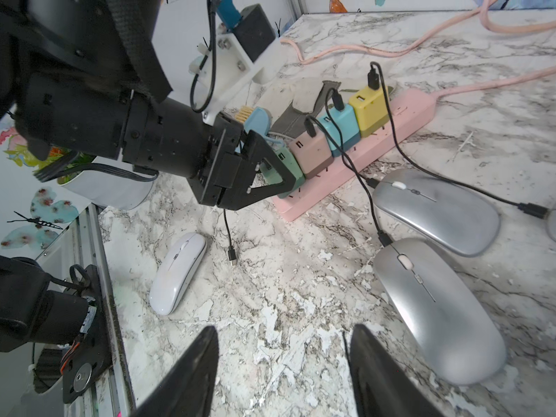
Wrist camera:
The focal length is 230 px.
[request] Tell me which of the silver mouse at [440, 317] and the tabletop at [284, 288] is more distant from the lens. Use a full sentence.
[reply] Of the silver mouse at [440, 317] and the tabletop at [284, 288], the one farther from the camera is the tabletop.
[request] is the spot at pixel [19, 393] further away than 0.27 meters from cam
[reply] Yep.
